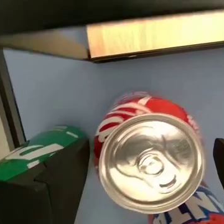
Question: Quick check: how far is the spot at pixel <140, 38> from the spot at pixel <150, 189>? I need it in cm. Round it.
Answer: 10 cm.

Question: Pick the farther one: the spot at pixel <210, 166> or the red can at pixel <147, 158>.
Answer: The spot at pixel <210, 166>.

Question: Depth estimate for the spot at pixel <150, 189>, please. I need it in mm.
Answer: 95 mm.

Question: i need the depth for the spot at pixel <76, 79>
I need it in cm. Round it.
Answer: 21 cm.

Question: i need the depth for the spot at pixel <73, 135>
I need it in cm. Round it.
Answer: 20 cm.

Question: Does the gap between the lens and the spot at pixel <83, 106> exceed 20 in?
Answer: No.

